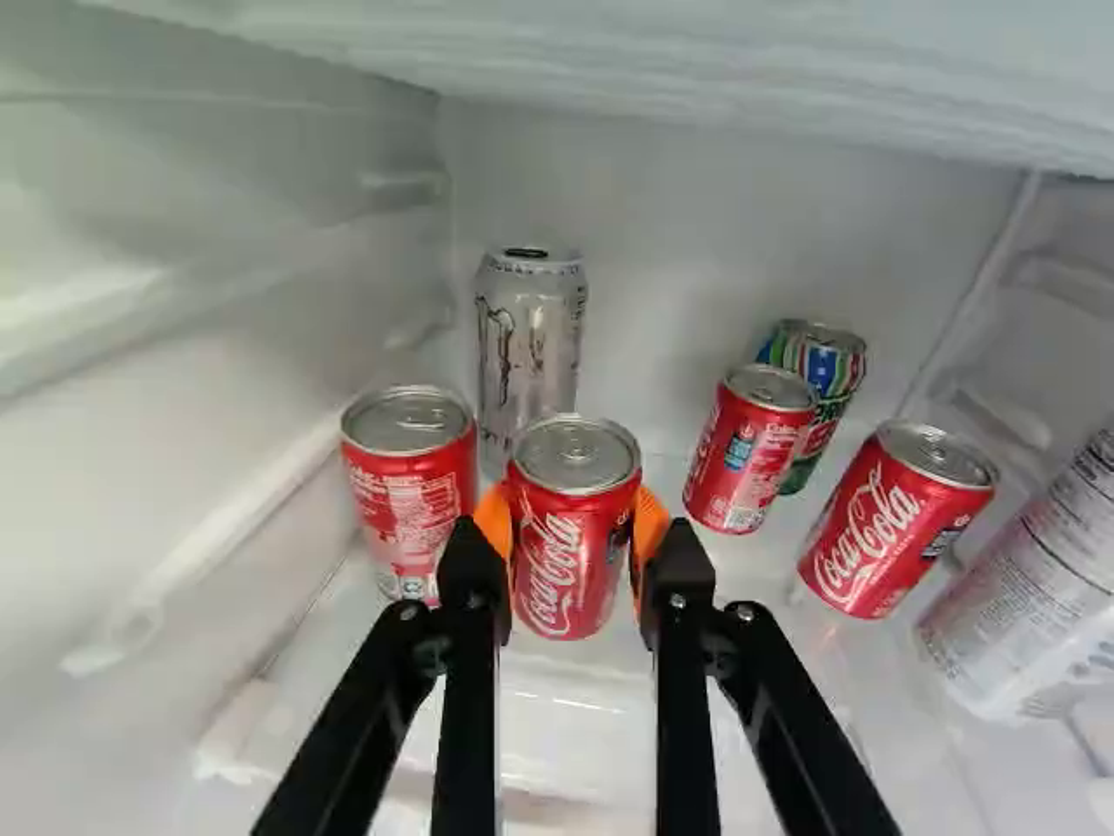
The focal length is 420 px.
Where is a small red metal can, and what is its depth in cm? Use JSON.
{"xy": [575, 471], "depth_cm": 12.8}
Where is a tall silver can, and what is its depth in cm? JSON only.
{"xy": [531, 288], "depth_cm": 21.6}
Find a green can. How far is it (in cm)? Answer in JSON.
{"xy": [822, 352], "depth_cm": 25.7}
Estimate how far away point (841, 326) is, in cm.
29.8
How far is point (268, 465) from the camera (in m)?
0.171
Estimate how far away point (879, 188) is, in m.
0.252
